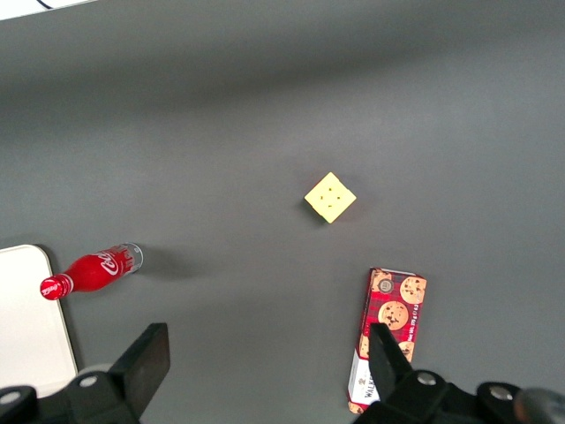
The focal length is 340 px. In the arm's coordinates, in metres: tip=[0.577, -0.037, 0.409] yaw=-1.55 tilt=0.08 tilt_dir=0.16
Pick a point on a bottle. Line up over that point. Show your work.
Bottle: pixel (91, 273)
Spot straight below the gripper: (285, 231)
Error right in the image ≈ -0.259 m
Error up in the image ≈ -0.037 m
Image right, in the arm's axes = (cos(yaw), sin(yaw)) = (cos(-1.55), sin(-1.55)) = (0.021, -1.000)
Image up, in the arm's axes = (-sin(yaw), cos(yaw)) = (1.000, 0.021)
Move = error right · image right + error up · image up = -0.259 · (0.021, -1.000) + (-0.037) · (1.000, 0.021) = (-0.042, 0.258) m
Target = tip + move = (0.577, -0.037) + (-0.042, 0.258) = (0.535, 0.221) m
Distance to move = √((-0.042)² + 0.258²) = 0.261 m
Lined up to begin with (within 0.02 m)? 0.261 ≥ 0.02, so no
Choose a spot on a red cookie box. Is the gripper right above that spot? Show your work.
Red cookie box: pixel (395, 291)
Spot straight below the gripper: (285, 231)
Error right in the image ≈ 0.172 m
Error up in the image ≈ -0.096 m
Image right, in the arm's axes = (cos(yaw), sin(yaw)) = (cos(-1.55), sin(-1.55)) = (0.021, -1.000)
Image up, in the arm's axes = (-sin(yaw), cos(yaw)) = (1.000, 0.021)
Move = error right · image right + error up · image up = 0.172 · (0.021, -1.000) + (-0.096) · (1.000, 0.021) = (-0.092, -0.174) m
Target = tip + move = (0.577, -0.037) + (-0.092, -0.174) = (0.485, -0.211) m
Distance to move = √((-0.092)² + (-0.174)²) = 0.197 m
Lined up (within 0.02 m)? 0.197 ≥ 0.02, so no
